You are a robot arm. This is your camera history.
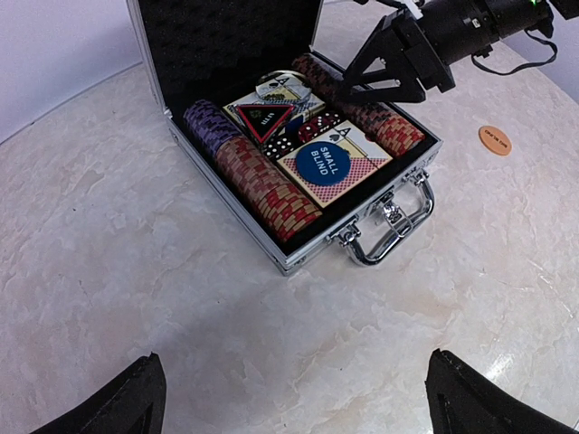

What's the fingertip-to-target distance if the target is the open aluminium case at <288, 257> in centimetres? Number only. 14
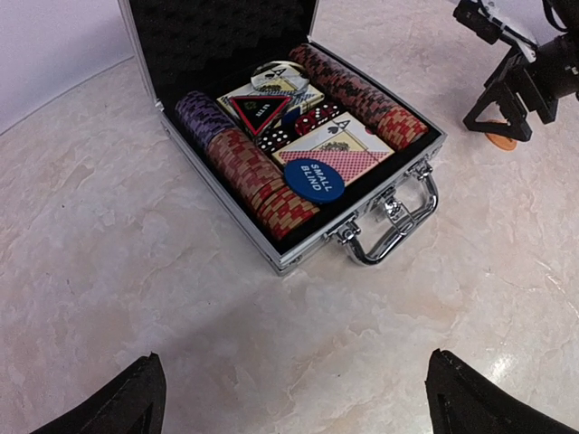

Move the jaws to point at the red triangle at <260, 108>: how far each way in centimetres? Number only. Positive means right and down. (-3, -5)
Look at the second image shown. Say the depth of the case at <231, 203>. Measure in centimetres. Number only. 24
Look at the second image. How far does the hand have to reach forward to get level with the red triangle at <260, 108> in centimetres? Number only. 24
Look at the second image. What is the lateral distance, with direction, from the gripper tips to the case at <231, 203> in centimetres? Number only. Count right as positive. -5
